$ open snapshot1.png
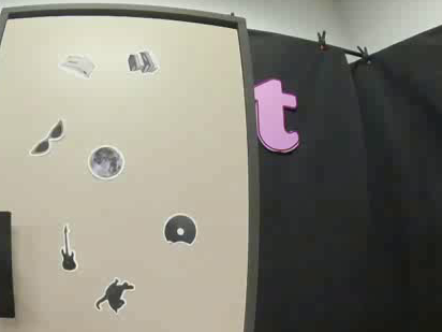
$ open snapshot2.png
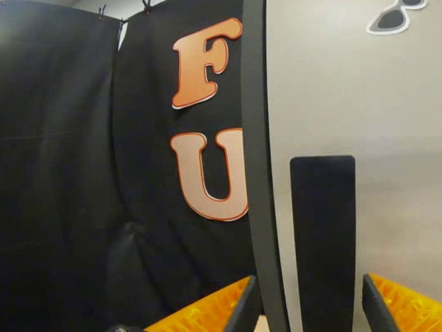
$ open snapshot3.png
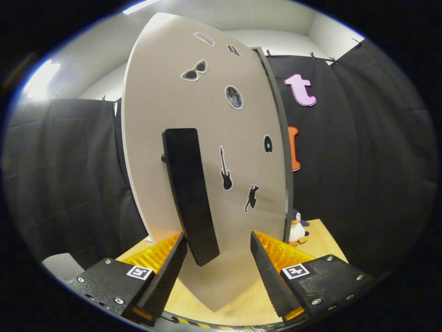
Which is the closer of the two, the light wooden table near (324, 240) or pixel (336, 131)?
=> the light wooden table near (324, 240)
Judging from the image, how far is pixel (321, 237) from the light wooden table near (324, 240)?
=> 4 cm
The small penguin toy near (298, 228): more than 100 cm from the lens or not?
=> no
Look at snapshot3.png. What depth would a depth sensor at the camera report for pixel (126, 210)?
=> 91 cm
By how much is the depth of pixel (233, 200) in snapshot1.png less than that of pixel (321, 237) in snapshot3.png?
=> 11 cm
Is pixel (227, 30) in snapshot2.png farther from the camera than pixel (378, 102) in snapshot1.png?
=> no
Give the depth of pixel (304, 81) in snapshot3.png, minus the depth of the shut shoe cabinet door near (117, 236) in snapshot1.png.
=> 34 cm
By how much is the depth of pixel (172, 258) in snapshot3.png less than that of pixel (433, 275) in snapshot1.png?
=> 73 cm
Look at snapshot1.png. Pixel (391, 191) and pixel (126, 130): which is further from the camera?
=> pixel (391, 191)
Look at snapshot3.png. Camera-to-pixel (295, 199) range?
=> 83 cm
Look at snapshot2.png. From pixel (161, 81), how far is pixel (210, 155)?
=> 35 cm
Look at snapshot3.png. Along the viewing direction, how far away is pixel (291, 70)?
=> 74 cm
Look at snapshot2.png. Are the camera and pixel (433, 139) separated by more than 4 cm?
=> yes
